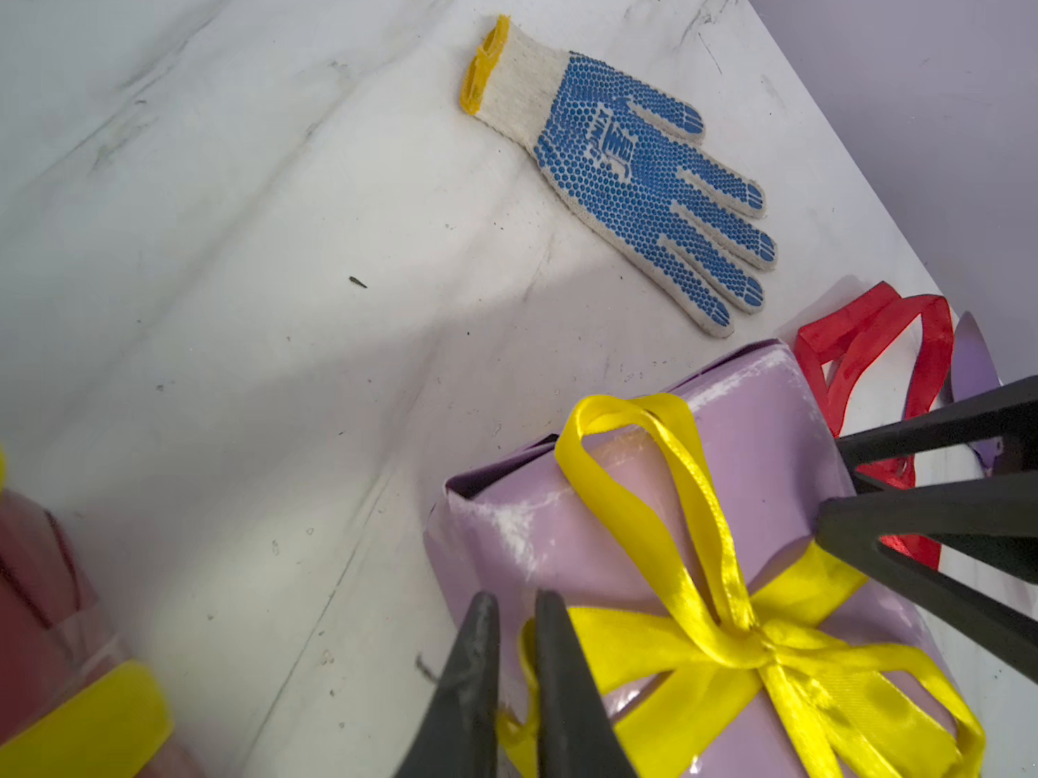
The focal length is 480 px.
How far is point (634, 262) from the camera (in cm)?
26.9
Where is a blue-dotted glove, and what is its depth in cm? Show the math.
Position in the image: (641, 170)
Opposite edges: (491, 31), (756, 272)
Span in the image = sqrt((756 - 491)^2 + (272 - 31)^2) = 358 px
Physical span ≈ 21.1 cm
Depth = focal length * physical span / span in the image = 480 * 21.1 / 358 = 28.3 cm
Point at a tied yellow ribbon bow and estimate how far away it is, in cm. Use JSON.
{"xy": [738, 637], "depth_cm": 12.4}
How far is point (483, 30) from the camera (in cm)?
27.6
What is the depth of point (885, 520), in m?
0.142
